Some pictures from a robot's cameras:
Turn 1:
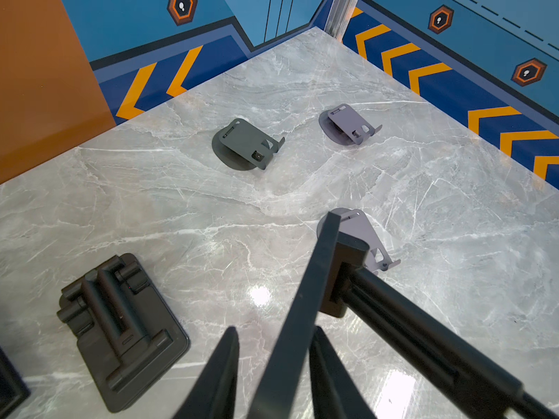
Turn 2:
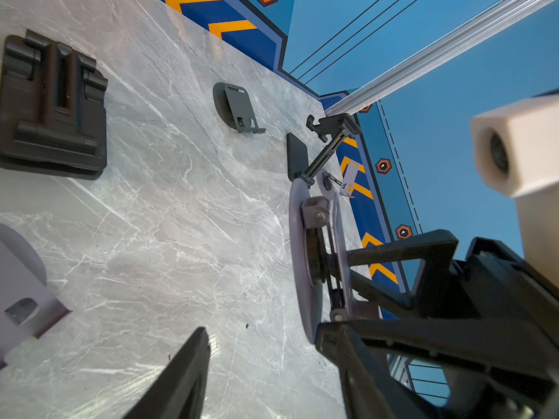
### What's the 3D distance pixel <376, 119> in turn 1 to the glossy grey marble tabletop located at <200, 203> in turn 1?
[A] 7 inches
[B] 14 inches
[B]

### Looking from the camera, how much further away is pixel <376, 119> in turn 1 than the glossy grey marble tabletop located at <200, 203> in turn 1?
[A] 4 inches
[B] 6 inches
[B]

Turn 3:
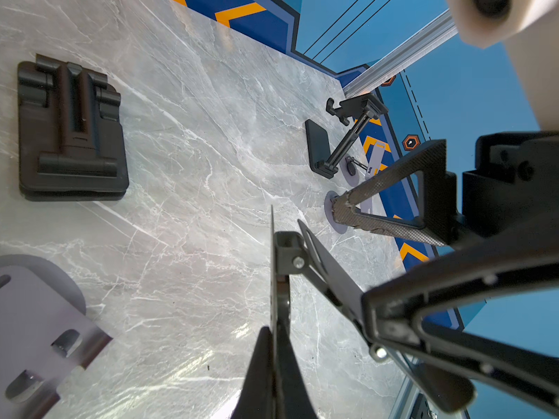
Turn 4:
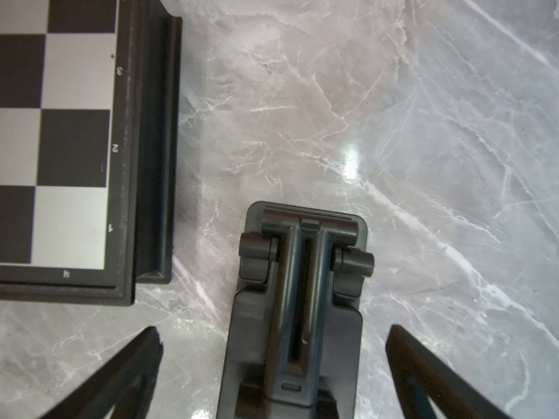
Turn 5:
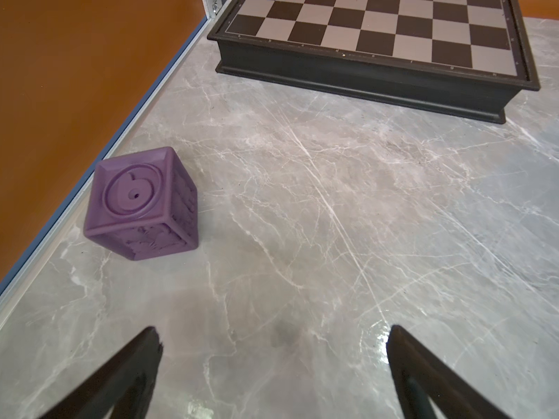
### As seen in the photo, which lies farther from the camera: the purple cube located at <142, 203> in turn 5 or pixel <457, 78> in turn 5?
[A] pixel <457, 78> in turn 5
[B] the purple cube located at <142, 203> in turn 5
[A]

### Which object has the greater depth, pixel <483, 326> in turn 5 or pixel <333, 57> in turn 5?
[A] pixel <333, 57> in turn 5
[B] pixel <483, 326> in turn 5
[A]

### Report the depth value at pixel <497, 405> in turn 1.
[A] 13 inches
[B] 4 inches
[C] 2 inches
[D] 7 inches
[B]

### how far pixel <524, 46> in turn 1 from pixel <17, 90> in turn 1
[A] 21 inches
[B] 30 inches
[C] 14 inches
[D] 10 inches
[B]

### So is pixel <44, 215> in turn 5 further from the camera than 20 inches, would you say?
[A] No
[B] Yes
[A]

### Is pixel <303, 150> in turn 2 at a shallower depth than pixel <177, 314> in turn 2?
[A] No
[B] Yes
[A]

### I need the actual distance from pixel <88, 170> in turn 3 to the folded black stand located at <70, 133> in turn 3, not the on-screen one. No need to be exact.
1 inch.

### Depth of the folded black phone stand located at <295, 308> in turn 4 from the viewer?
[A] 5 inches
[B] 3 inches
[A]

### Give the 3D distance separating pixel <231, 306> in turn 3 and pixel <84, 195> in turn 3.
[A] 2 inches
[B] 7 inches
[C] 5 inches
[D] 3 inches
[B]

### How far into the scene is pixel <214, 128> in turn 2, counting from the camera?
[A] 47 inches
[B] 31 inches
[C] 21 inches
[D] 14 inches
[D]

